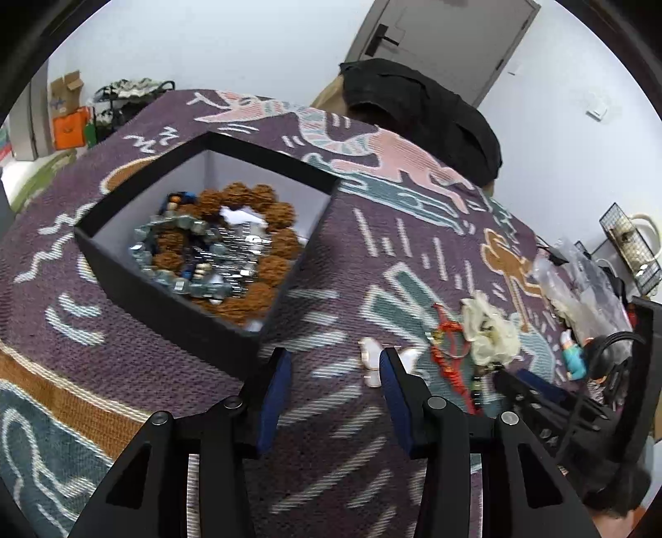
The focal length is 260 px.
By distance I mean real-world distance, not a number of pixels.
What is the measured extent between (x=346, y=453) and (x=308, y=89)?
1.687 m

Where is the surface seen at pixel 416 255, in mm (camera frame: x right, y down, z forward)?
(79, -30, 231)

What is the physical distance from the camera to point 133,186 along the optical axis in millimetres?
98

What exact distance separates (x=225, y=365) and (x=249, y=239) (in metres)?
0.079

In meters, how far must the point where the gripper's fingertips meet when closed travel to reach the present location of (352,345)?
0.027

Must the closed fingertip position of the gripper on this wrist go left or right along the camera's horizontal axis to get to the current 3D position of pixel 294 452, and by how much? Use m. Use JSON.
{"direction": "left", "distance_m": 0.019}

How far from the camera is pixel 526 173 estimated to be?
84.7 cm

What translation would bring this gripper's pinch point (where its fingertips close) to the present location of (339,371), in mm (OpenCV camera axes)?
(4, 14, 11)

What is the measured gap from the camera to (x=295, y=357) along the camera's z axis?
0.138 m

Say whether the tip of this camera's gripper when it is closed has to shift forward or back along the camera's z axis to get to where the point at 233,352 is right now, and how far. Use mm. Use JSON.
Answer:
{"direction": "back", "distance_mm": 39}

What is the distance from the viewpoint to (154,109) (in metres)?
0.229

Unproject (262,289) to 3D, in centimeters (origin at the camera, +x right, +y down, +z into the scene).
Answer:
(-3.7, 0.1, 13.1)

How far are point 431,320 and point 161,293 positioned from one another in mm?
182

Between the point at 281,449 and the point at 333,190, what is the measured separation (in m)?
0.146

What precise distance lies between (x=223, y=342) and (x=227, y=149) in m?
0.133

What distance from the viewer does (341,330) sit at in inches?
6.24

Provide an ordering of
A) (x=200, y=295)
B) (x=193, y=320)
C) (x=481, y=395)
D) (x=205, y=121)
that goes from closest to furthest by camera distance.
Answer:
1. (x=193, y=320)
2. (x=200, y=295)
3. (x=481, y=395)
4. (x=205, y=121)

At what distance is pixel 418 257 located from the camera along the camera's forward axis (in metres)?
0.231

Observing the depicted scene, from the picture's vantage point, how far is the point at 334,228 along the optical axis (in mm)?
210

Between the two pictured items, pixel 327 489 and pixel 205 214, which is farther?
pixel 205 214

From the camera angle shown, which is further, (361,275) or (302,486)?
(361,275)

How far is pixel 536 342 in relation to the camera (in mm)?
237

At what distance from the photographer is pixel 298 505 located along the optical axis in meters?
0.090

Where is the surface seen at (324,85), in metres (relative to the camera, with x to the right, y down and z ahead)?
(-0.051, -1.211, 1.172)

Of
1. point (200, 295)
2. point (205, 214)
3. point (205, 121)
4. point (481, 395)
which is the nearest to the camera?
point (200, 295)

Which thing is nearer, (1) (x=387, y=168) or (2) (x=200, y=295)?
(2) (x=200, y=295)

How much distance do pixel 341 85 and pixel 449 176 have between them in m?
0.324
